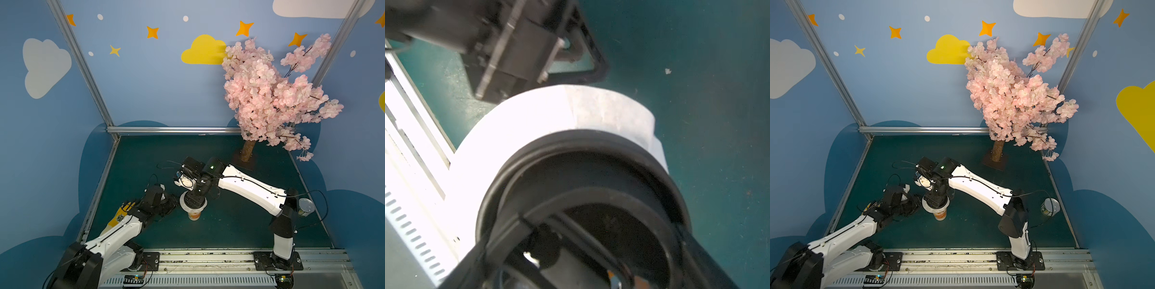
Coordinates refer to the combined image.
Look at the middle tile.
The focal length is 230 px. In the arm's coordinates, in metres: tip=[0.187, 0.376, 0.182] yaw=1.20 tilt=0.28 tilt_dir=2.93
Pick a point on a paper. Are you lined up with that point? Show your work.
Paper: at (552, 116)
Going straight down, the gripper lands at: (585, 133)
Offset right in the image ≈ -0.013 m
Offset up in the image ≈ 0.050 m
Image right, in the arm's axes = (cos(yaw), sin(yaw)) = (cos(1.20), sin(1.20)) = (0.362, 0.932)
Image up, in the arm's axes = (-sin(yaw), cos(yaw)) = (-0.932, 0.362)
Move = offset right × image right + offset up × image up = -0.013 × (0.362, 0.932) + 0.050 × (-0.932, 0.362) = (-0.051, 0.006) m
Target = tip + move = (0.187, 0.376) + (-0.051, 0.006) = (0.136, 0.382) m
Distance to move = √((-0.051)² + 0.006²) = 0.051 m
Lined up (within 0.02 m)? 0.051 ≥ 0.02, so no
